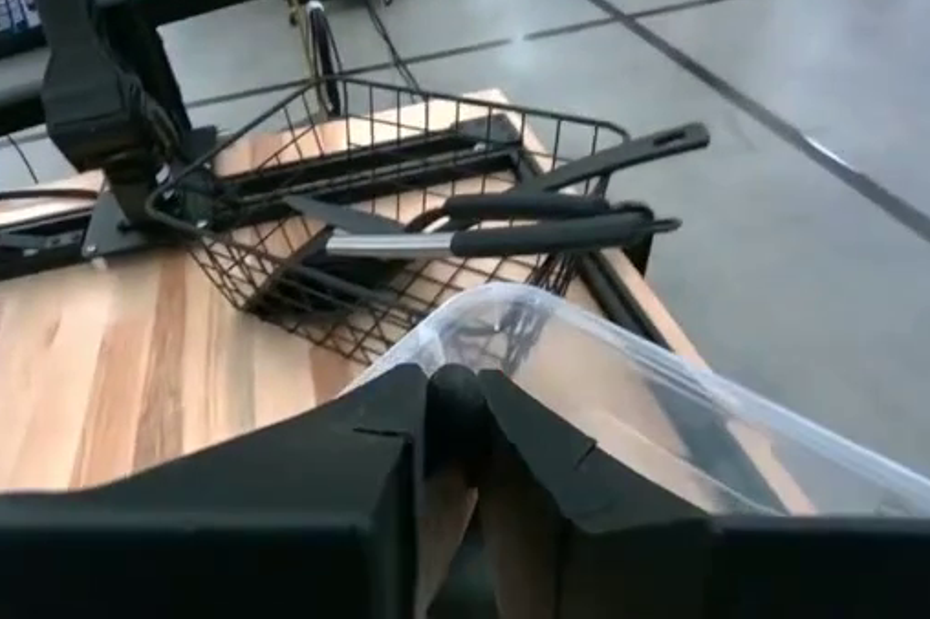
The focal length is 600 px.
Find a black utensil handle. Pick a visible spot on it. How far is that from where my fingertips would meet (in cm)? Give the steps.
Where the fingertips would meet: pixel (447, 394), depth ≈ 10.9 cm
Black utensil handle: pixel (680, 140), depth ≈ 36.5 cm
Forward = object depth − fingertip depth = 36.5 − 10.9 = 25.6 cm
Right of the fingertips ≈ 16.9 cm
Down from the fingertips ≈ -11.3 cm
Straight-line distance = √(forward² + right² + down²) = √(25.6² + 16.9² + (-11.3)²) = 32.7 cm
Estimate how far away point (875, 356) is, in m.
1.430
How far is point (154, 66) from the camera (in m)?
0.740
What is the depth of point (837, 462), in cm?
20.1
